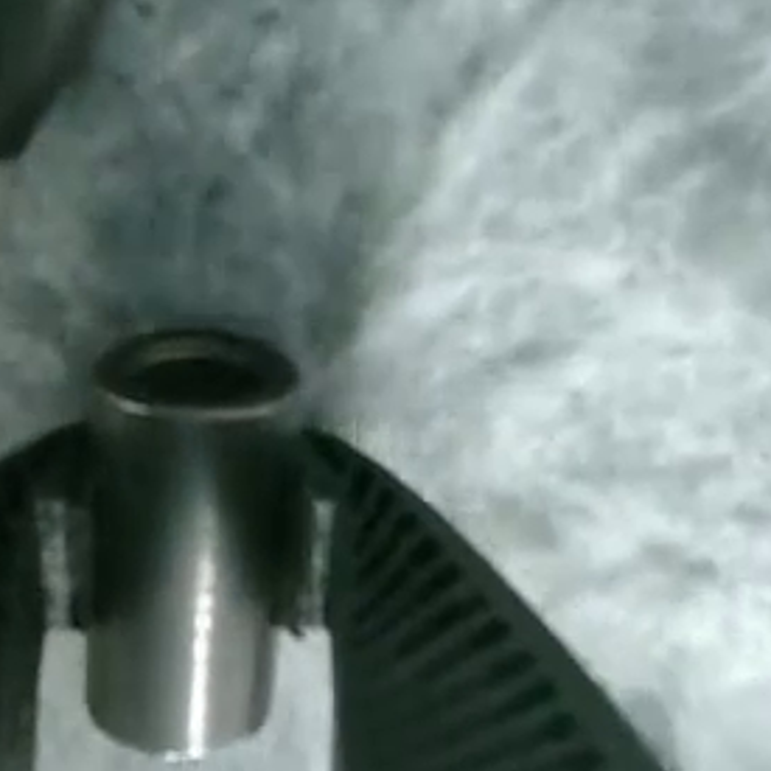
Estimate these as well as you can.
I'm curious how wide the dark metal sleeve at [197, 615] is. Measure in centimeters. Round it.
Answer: 2 cm
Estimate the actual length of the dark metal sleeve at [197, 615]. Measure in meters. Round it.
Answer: 0.04 m
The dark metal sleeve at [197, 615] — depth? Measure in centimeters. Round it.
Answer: 11 cm
